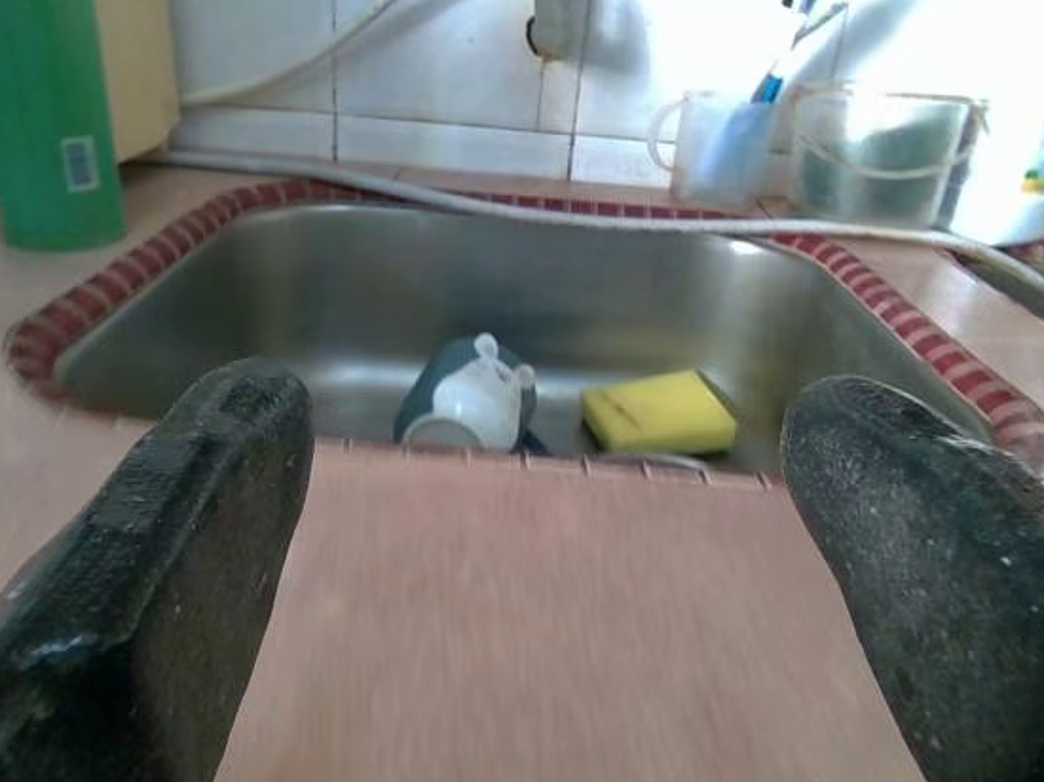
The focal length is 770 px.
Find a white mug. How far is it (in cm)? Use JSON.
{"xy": [722, 148], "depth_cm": 54.7}
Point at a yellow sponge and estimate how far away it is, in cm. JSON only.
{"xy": [671, 412], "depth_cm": 54.8}
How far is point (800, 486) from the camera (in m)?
0.099
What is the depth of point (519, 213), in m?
0.542
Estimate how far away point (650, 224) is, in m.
0.534
